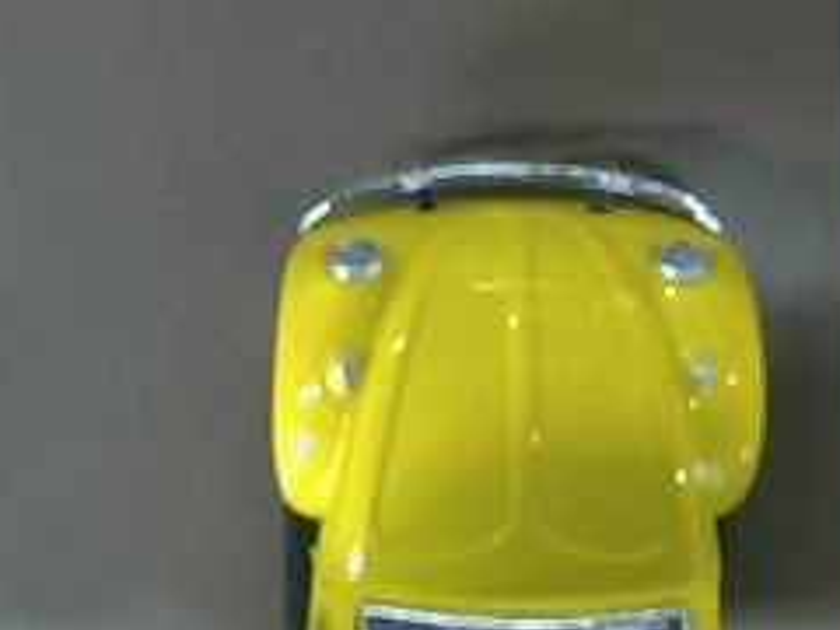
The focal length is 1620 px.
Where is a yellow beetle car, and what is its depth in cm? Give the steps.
Pixel: (516, 369)
Edge pixels: (309, 581), (719, 581)
Apparent size = 719 − 309 = 410 px
Actual size ≈ 3.6 cm
Distance = focal length × actual size / apparent size = 1620 × 3.6 / 410 = 14.2 cm
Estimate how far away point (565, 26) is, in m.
0.176
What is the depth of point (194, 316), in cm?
17.9
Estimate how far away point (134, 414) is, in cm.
18.0
